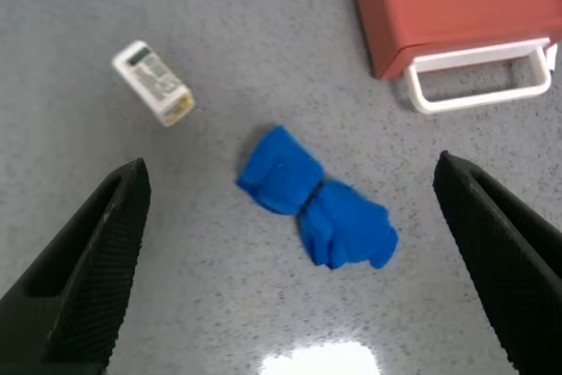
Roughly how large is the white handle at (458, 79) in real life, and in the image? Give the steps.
True size ≈ 15.3 cm
Endpoints: (408, 87), (547, 66)
Size in pixels = √((547 − 408)² + (87 − 66)²) = 141 px
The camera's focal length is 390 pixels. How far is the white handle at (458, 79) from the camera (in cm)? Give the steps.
Distance = focal length × true size / size in pixels = 390 × 15.3 / 141 = 42.3 cm
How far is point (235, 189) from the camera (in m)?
0.414
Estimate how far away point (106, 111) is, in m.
0.425
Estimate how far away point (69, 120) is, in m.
0.421
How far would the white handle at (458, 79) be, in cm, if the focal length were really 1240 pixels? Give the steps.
Distance = focal length × true size / size in pixels = 1240 × 15.3 / 141 = 134.6 cm
